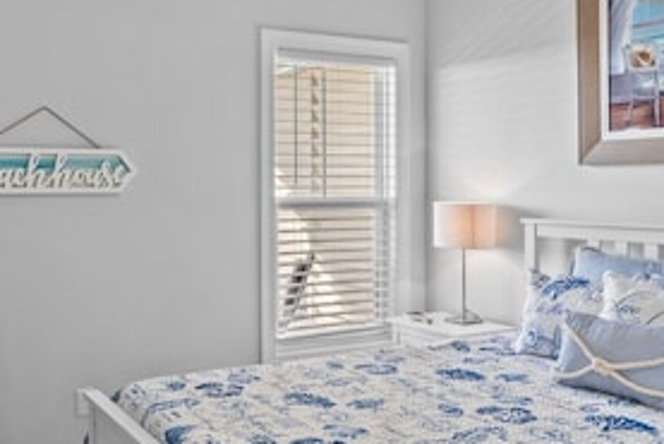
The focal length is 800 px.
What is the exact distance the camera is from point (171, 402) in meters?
2.47

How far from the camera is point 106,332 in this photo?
12.0 ft

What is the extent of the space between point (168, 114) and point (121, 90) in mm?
267

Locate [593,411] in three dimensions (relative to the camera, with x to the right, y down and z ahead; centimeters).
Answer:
(76, 56, 249)

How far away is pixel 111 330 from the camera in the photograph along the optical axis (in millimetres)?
3670

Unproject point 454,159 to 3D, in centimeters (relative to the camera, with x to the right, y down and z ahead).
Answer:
(66, -35, 451)

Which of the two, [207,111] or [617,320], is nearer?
[617,320]

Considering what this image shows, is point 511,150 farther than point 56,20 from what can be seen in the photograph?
Yes

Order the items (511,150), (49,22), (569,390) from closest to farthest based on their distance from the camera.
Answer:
(569,390)
(49,22)
(511,150)

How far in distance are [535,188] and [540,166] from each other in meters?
0.11

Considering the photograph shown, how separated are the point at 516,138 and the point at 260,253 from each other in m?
1.42

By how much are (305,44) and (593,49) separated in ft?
4.66

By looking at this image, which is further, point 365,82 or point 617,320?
point 365,82

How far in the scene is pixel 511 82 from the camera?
4138 millimetres

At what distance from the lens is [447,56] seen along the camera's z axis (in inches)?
179

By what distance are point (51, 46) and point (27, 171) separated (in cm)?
58

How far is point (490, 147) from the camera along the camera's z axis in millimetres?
4276

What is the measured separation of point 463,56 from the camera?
14.5ft

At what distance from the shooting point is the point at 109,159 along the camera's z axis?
11.8 ft

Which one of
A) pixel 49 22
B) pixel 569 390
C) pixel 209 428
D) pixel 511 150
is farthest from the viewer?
pixel 511 150

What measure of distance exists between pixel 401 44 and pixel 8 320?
2.60 m

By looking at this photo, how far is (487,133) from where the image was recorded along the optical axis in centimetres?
429

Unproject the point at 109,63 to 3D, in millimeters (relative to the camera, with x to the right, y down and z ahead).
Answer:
(-1045, -740, 3616)
